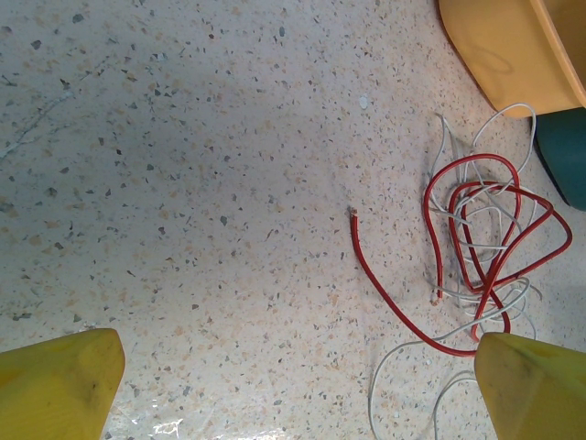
Operator: On which side of the gripper does the yellow bin near (522,48) appear in the picture, right or left?
Robot: right
Operator: With respect to the image's vertical axis, is the teal bin near (562,128) displaced down or up from the yellow bin near (522,48)?
Robot: down
Operator: Holding the gripper in place, would the teal bin near (562,128) need a rightward shift to come in line with it?
Robot: no
